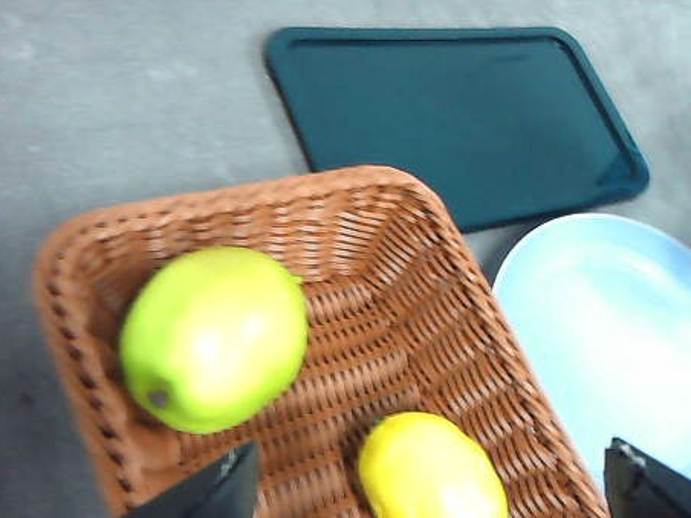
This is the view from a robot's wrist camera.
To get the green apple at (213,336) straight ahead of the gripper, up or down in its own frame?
down
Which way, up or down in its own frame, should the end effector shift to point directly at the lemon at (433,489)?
down
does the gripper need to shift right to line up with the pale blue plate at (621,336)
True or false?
true
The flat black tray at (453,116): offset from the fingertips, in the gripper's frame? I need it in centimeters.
1.3 cm right, then 3.6 cm up, then 40.8 cm forward
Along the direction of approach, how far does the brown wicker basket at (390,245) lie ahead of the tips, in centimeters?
27.2 cm
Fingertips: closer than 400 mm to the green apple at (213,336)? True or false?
true
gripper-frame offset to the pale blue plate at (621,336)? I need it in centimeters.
12.6 cm right, then 10.2 cm down, then 33.0 cm forward
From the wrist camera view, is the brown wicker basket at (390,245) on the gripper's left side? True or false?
true
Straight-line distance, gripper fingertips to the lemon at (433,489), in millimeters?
182 mm
